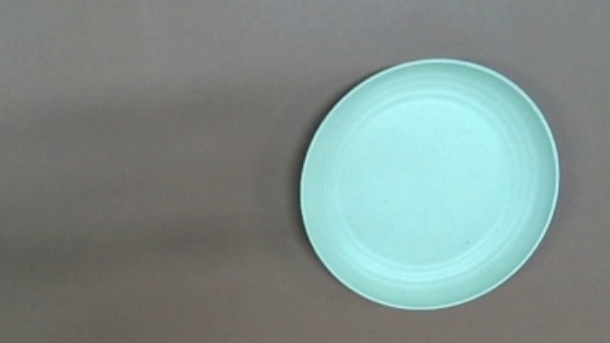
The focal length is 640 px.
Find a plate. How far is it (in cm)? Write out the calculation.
Location: (431, 169)
Endpoints: (300, 184), (557, 184)
Size in pixels = 557 - 300 = 257 px
Actual size ~ 22.4 cm
Depth = focal length * actual size / size in pixels = 640 * 22.4 / 257 = 55.8 cm
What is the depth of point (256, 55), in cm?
53.7
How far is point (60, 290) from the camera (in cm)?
61.4
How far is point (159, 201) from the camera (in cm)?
58.3
